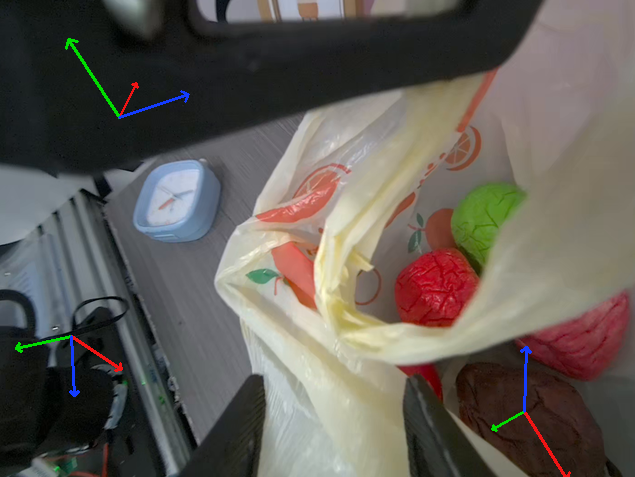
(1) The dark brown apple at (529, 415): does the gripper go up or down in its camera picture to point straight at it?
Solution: down
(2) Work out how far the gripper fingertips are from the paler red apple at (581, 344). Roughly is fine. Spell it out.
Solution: seventeen centimetres
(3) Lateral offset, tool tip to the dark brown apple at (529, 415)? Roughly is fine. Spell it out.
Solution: right by ten centimetres
